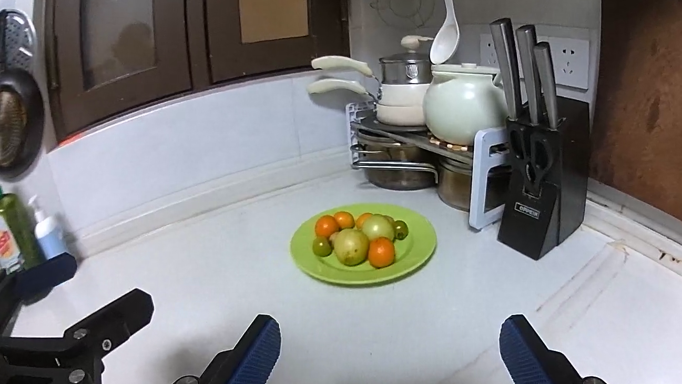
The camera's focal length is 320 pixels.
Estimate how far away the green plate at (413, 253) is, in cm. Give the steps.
True span ≈ 21.8 cm
Edge pixels: (290, 244), (436, 244)
Apparent span = 436 − 290 = 146 px
Distance from the camera = focal length × true span / apparent span = 320 × 21.8 / 146 = 47.8 cm
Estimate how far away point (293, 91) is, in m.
0.651
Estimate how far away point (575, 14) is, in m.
0.400
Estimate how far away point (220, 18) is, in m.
0.533
